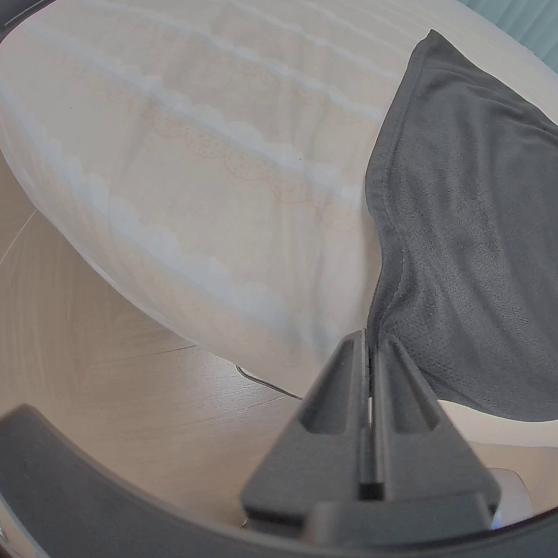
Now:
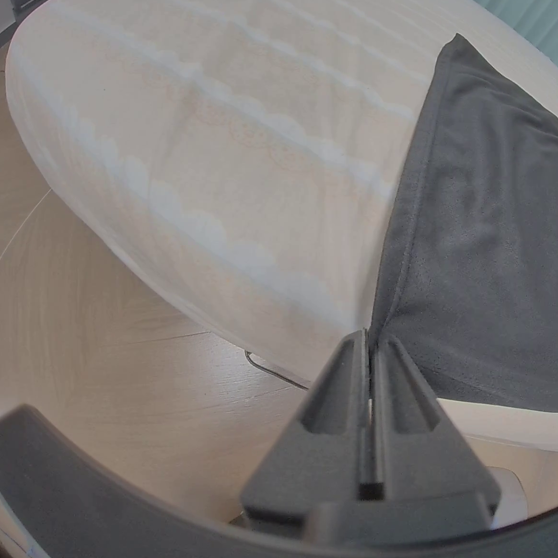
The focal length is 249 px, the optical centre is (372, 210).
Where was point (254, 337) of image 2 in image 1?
[221, 350]
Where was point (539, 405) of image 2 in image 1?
[527, 412]
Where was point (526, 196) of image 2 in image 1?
[505, 192]
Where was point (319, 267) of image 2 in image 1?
[274, 278]
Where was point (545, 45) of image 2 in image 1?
[528, 39]
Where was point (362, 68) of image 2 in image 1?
[327, 69]
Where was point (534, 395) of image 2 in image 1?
[520, 402]
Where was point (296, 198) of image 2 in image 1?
[251, 207]
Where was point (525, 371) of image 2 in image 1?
[509, 377]
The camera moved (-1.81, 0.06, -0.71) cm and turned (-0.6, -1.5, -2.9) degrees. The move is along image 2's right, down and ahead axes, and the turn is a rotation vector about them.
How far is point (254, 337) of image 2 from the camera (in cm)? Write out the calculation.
Same point in image 1: (221, 350)
Lens distortion: too large to triangulate
Estimated depth: about 11.9 cm
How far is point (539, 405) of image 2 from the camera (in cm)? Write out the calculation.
Same point in image 1: (527, 412)
Lens distortion: too large to triangulate
Estimated depth: about 12.1 cm
